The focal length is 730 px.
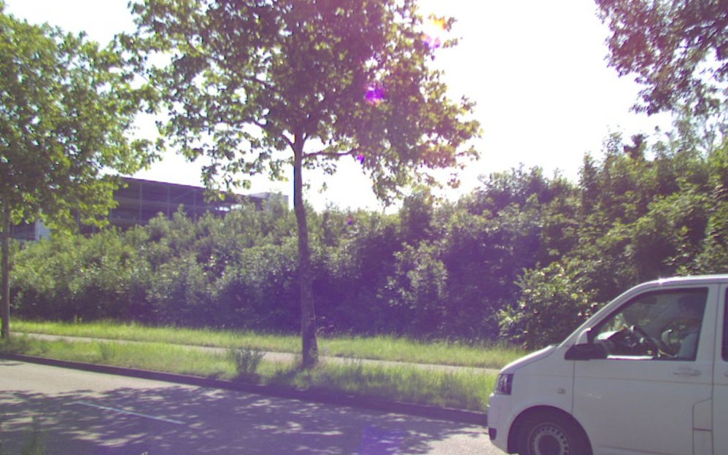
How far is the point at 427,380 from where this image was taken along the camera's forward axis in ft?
41.1

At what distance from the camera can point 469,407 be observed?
10236 mm

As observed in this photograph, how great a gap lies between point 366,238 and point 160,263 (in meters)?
16.7

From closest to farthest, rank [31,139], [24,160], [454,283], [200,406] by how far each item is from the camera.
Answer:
[200,406] → [24,160] → [31,139] → [454,283]

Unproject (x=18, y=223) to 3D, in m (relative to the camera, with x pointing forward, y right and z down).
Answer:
(26.20, -12.68, -0.14)

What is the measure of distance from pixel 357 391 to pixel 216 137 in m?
7.75

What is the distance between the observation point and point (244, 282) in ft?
107

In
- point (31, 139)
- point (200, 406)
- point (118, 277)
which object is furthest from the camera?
point (118, 277)

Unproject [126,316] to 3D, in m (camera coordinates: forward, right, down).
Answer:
(38.14, -12.72, 4.64)

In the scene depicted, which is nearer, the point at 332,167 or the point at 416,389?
the point at 416,389

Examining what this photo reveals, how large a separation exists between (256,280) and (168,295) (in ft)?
24.3

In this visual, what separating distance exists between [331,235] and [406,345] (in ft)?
34.3

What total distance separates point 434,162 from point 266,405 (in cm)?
543

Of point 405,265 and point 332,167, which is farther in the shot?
point 405,265

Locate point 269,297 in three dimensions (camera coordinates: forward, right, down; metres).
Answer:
(30.15, -3.98, 2.86)

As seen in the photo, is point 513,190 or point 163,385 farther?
point 513,190

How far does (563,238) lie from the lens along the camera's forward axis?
2751cm

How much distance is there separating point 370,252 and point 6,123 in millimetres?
14563

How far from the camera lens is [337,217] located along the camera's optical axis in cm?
3551

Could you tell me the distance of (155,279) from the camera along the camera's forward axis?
40.0m

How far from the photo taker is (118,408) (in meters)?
10.7

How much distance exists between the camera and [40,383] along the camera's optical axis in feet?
45.3

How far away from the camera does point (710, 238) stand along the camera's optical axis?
24202 mm
